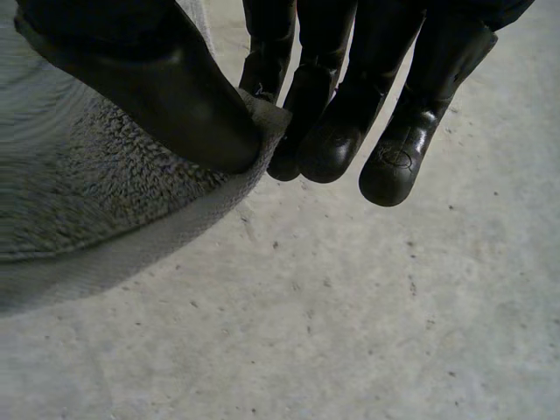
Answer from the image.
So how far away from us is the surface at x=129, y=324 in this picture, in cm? Depth: 46.9 centimeters.
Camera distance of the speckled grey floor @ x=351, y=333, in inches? Roughly 22.5 inches.
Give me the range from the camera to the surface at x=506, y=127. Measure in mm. Close to 747 millimeters.
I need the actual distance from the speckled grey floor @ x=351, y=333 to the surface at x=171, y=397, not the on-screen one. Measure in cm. Close to 29.1 centimeters.
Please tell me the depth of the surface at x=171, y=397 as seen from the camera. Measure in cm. 47.2 centimeters or so.
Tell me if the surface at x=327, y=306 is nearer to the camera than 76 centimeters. yes
